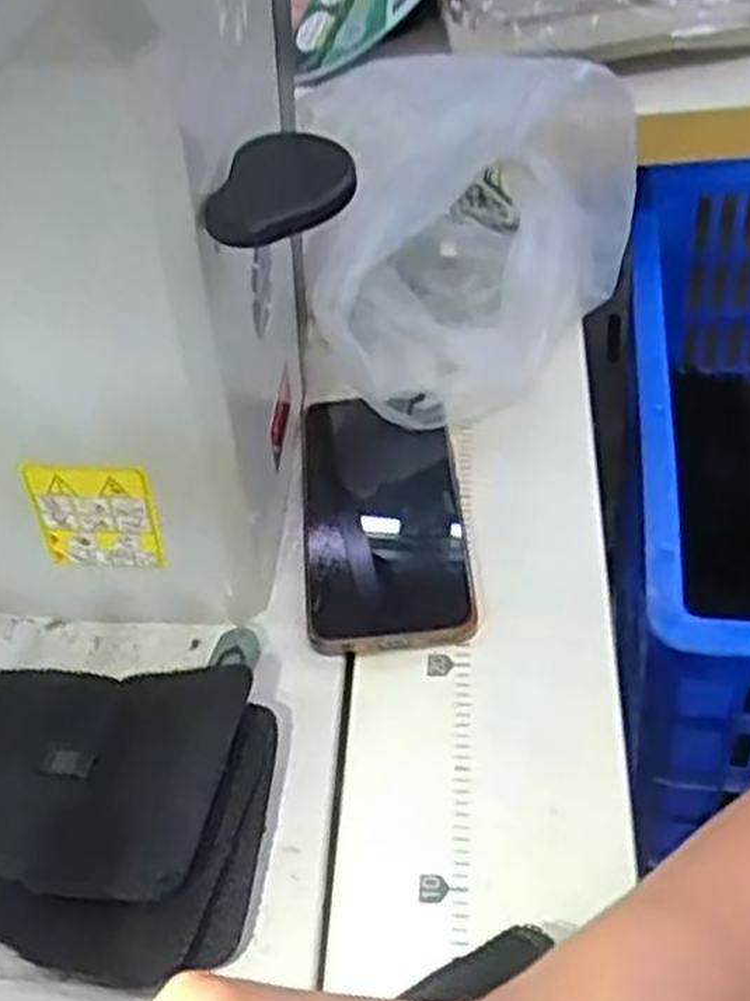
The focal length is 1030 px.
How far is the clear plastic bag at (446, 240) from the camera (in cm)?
54.6
